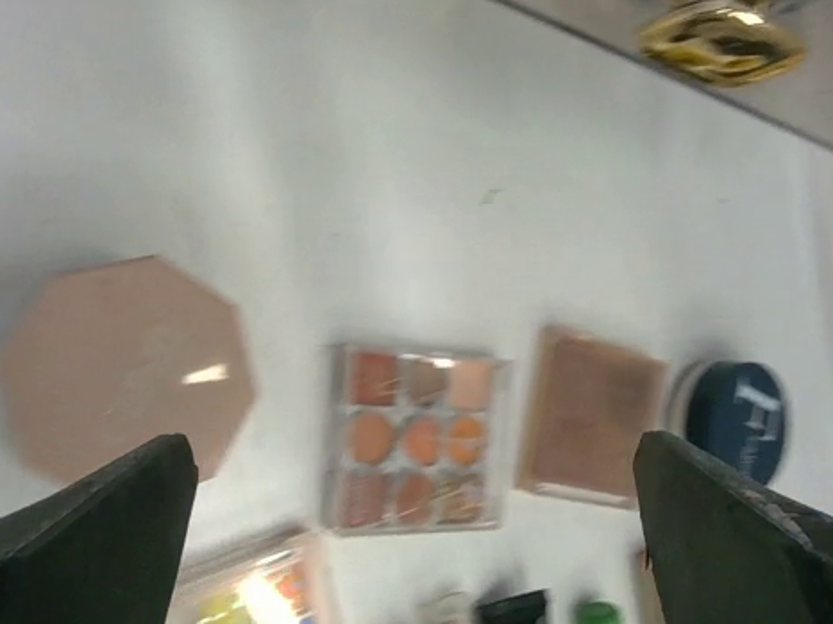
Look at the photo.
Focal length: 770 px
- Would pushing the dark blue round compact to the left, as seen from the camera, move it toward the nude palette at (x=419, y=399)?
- yes
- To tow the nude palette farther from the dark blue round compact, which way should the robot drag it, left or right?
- left
